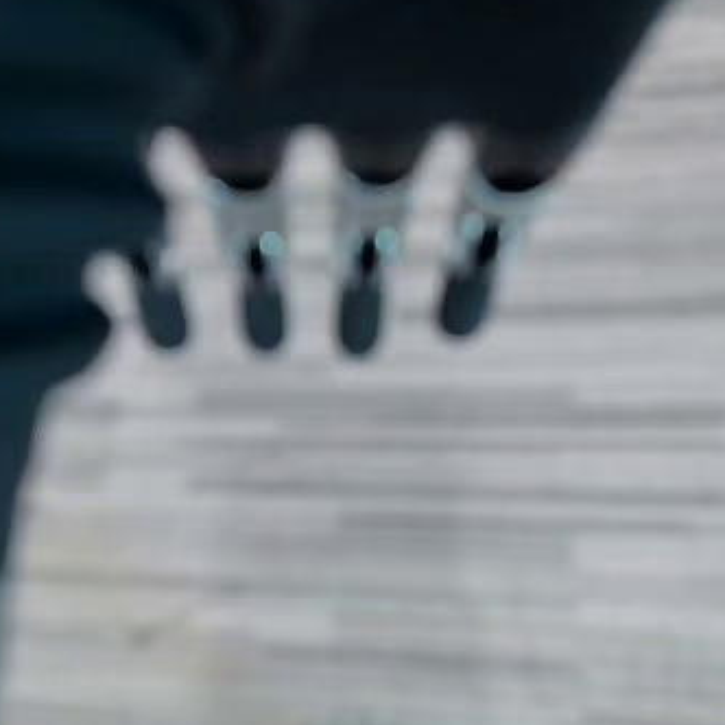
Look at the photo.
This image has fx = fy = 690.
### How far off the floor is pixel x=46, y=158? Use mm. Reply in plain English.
It's 573 mm up.

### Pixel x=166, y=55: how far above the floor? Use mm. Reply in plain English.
It's 573 mm up.

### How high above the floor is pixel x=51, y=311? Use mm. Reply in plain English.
It's 562 mm up.

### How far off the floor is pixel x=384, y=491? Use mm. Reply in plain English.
Its height is 0 mm.

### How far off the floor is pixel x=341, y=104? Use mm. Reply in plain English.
Its height is 551 mm.

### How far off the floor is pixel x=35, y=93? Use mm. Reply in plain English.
It's 578 mm up.

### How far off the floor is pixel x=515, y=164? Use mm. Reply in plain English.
Its height is 535 mm.

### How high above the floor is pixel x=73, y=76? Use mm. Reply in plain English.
It's 577 mm up.

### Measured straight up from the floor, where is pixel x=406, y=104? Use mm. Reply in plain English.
Its height is 550 mm.

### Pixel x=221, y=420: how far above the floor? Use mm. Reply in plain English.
It's 0 mm up.

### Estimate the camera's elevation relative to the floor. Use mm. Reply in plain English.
It's 618 mm up.

